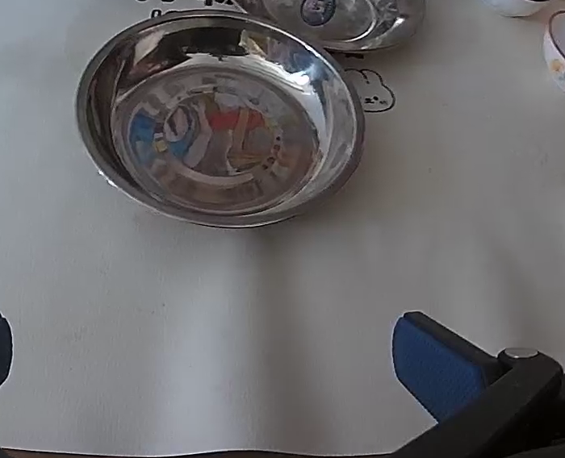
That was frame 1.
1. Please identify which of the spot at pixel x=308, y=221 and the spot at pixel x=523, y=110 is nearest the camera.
the spot at pixel x=308, y=221
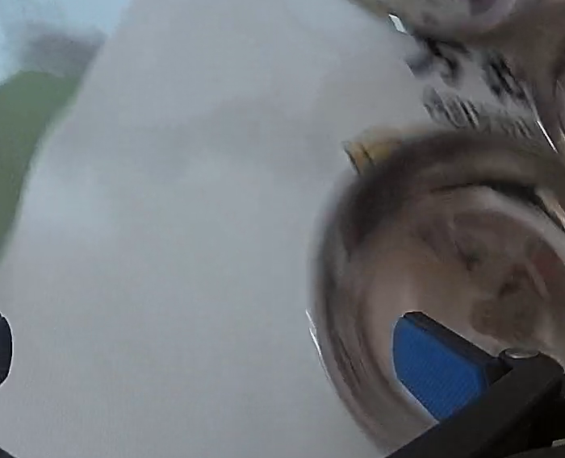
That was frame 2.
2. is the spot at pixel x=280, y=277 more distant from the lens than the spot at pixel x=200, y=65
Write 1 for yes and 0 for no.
0
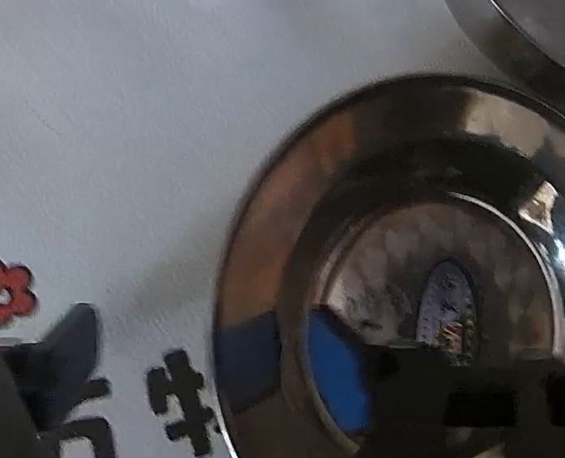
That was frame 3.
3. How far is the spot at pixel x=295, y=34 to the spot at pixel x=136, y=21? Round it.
roughly 0.06 m
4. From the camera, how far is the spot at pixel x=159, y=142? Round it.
roughly 0.19 m
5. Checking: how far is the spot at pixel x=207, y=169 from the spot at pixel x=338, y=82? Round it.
roughly 0.06 m
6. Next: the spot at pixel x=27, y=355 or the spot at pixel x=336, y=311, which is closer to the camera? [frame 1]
the spot at pixel x=27, y=355
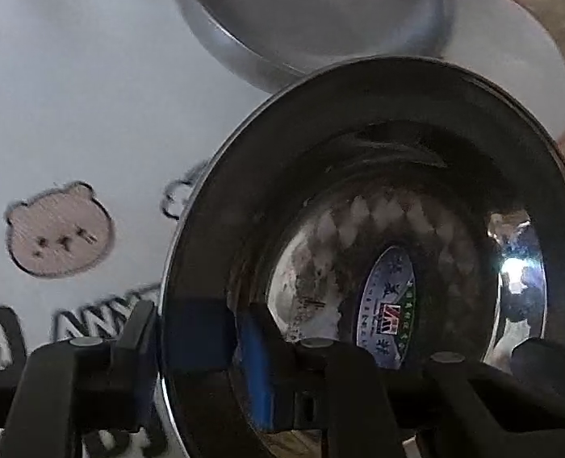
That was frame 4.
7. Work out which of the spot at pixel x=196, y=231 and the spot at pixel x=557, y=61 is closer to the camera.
the spot at pixel x=196, y=231
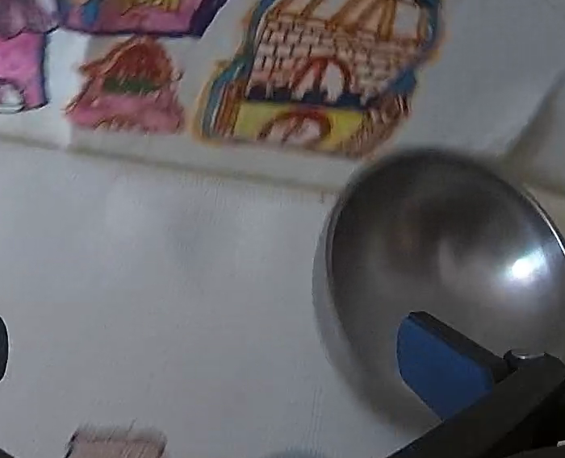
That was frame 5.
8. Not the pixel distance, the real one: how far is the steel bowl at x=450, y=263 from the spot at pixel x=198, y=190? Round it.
roughly 0.11 m
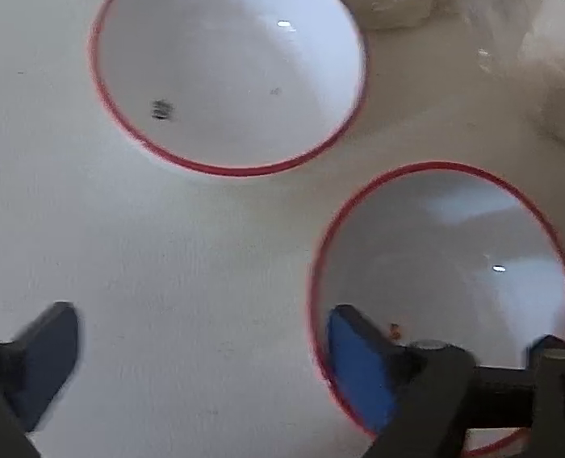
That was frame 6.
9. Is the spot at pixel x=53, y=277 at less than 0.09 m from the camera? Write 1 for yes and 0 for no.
0
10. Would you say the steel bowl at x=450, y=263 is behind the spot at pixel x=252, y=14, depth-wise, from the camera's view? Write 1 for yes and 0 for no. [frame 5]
1
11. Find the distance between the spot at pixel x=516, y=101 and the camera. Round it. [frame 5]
roughly 0.25 m
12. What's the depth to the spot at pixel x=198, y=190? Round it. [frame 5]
roughly 0.26 m
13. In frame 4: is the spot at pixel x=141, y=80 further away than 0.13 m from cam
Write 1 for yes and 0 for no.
1
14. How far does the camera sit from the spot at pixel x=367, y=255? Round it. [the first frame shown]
roughly 0.34 m
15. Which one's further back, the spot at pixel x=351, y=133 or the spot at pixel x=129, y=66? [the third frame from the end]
the spot at pixel x=129, y=66
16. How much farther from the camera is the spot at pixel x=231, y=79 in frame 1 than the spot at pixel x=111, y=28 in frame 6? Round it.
0.19 m
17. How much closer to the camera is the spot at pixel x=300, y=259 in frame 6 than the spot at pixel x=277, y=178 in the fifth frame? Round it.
0.07 m
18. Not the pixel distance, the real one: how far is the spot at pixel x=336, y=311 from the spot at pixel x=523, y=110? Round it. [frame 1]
roughly 0.23 m
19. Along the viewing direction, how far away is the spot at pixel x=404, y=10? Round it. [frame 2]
roughly 0.34 m
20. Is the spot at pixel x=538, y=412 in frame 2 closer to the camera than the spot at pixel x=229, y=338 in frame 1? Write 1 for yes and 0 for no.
1
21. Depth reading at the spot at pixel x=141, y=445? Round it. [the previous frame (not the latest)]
roughly 0.21 m
